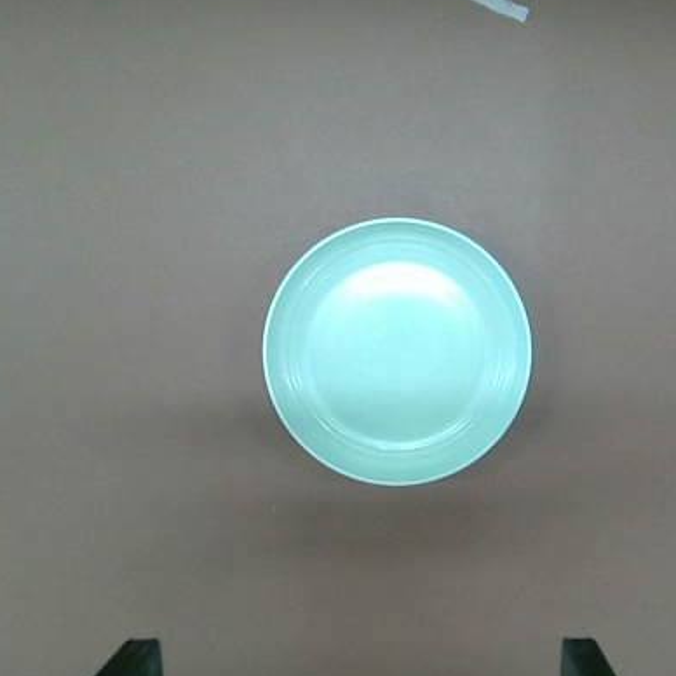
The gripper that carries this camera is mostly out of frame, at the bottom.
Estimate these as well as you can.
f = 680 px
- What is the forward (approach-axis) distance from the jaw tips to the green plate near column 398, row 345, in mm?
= 358
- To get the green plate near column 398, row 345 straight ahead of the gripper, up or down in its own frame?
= up
